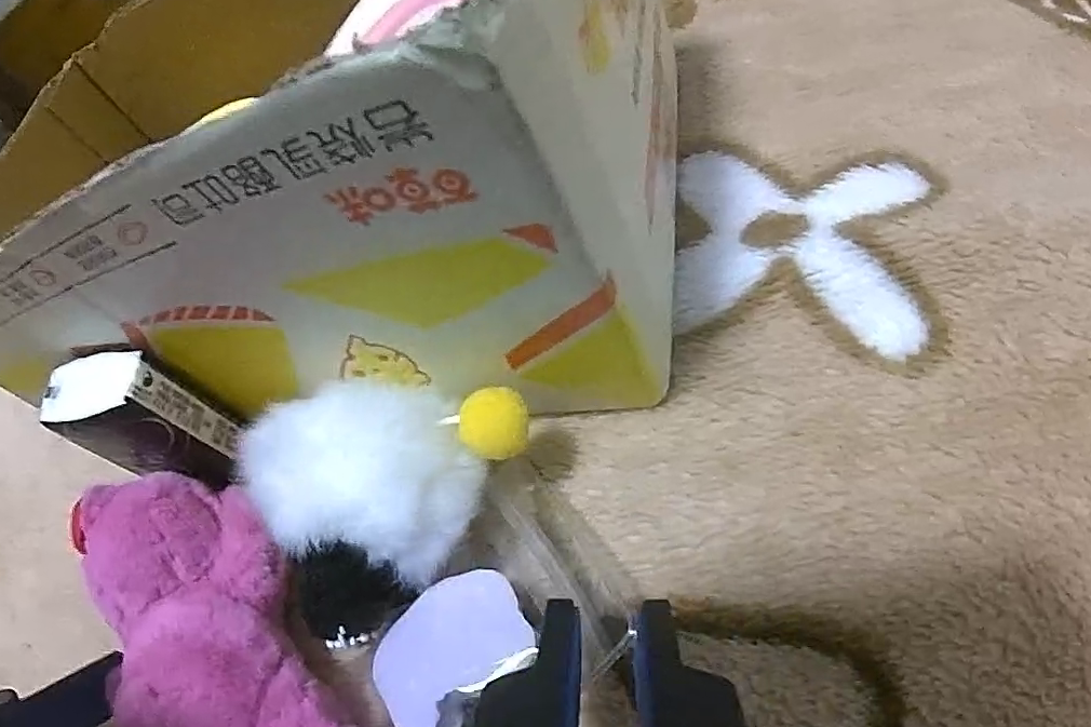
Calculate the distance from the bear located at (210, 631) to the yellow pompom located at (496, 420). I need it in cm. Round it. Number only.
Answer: 8
